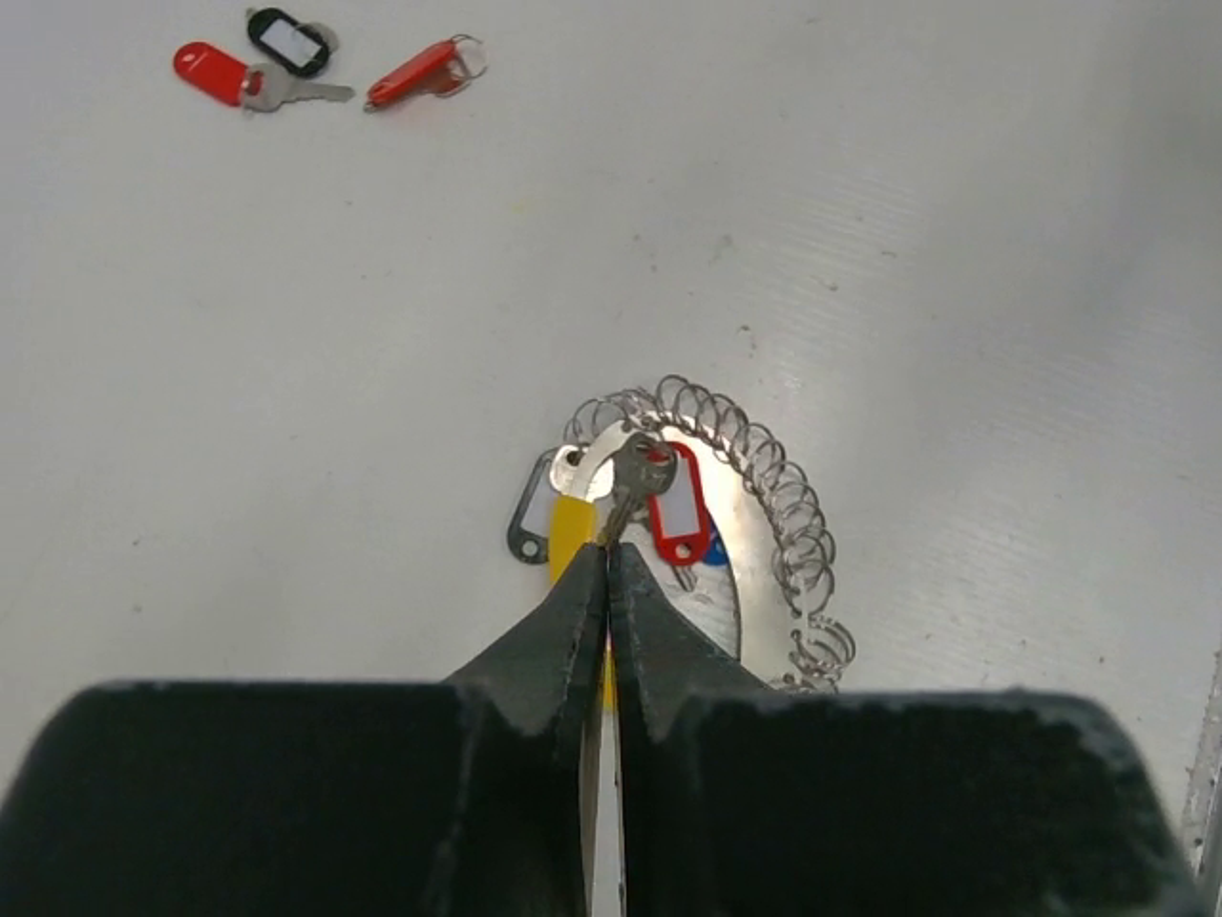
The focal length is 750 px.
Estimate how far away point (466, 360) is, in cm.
31.7
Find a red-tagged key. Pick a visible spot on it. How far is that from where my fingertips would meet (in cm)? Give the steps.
Where the fingertips would meet: pixel (612, 557), depth ~ 14.9 cm
Red-tagged key: pixel (680, 524), depth ~ 29.6 cm
Ahead = object depth - fingertip depth = 29.6 - 14.9 = 14.7 cm
Right of the fingertips ~ 2.7 cm
Down from the fingertips ~ 0.5 cm
Total distance = sqrt(ahead**2 + right**2 + down**2) = sqrt(14.7**2 + 2.7**2 + 0.5**2) = 15.0 cm
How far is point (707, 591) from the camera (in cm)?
29.1
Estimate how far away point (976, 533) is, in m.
0.29
